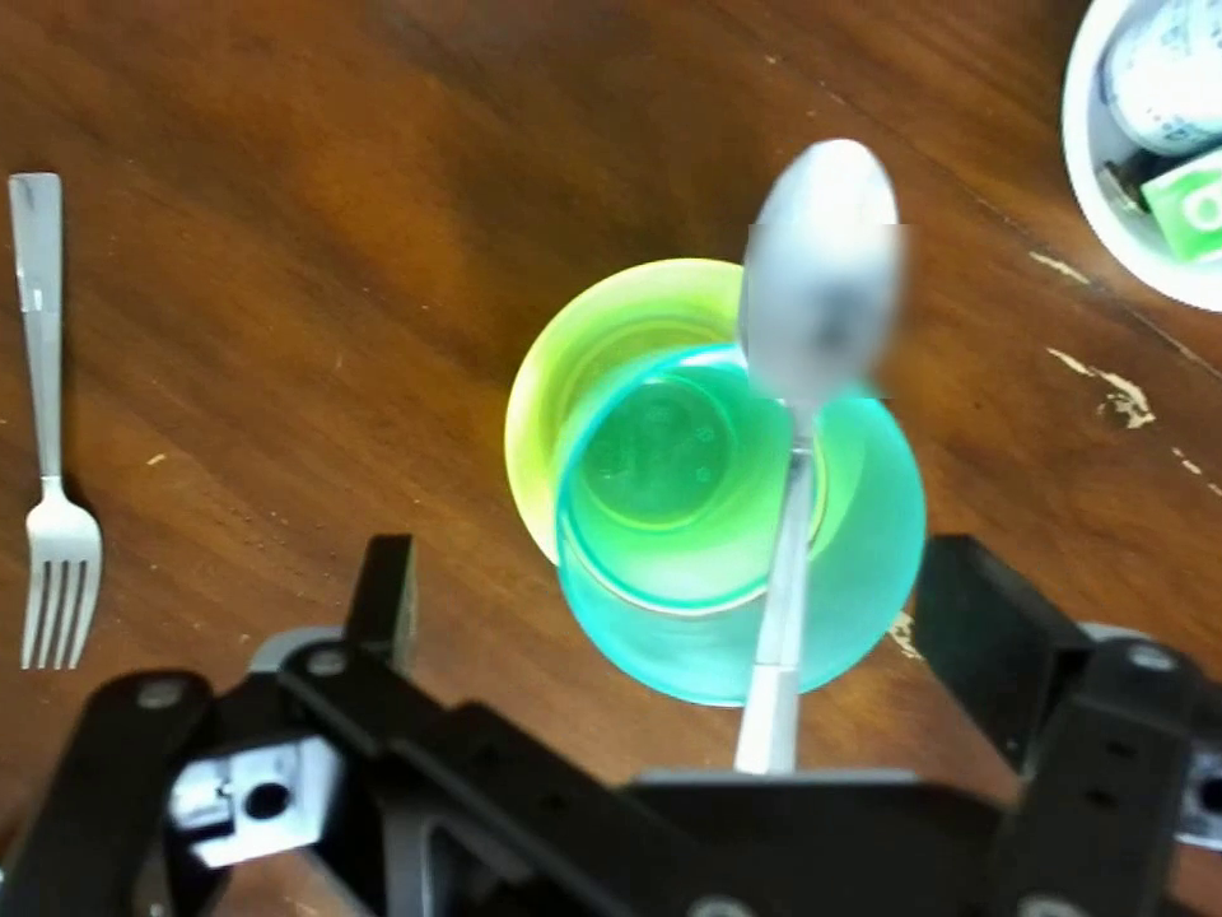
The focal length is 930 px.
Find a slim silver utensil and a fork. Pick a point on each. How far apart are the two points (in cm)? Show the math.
Slim silver utensil: at (824, 243), depth ≈ 19.0 cm
Fork: at (65, 536), depth ≈ 36.5 cm
Gap in the image plane ≈ 24.5 cm
Depth gap = 36.5 - 19.0 = 17.5 cm
Total distance = √(gap in the image plane² + depth gap²) = √(24.5² + 17.5²) = 30.1 cm
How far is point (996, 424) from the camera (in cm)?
35.5
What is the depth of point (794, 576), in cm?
21.6
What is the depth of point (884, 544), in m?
0.228
